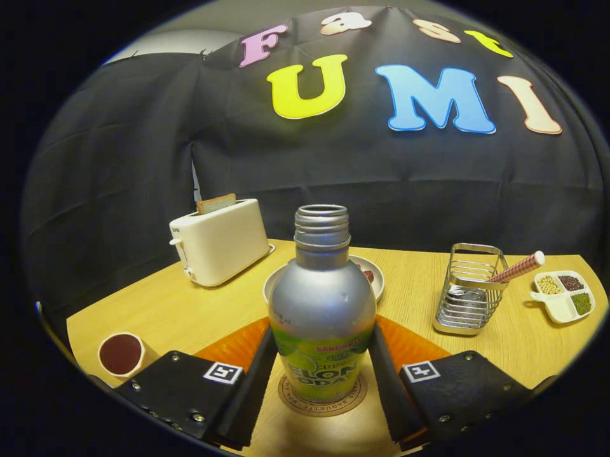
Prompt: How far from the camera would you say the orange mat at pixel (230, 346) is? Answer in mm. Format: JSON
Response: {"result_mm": 94}

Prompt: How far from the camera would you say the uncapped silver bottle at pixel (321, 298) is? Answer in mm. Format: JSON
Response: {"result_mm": 92}

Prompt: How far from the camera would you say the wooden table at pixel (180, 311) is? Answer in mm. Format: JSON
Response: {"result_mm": 304}

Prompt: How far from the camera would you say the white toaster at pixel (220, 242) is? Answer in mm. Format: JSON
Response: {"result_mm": 428}

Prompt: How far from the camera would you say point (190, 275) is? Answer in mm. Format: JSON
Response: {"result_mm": 386}

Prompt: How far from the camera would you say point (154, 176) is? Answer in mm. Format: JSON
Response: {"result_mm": 799}

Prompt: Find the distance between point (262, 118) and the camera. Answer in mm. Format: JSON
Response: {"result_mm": 684}

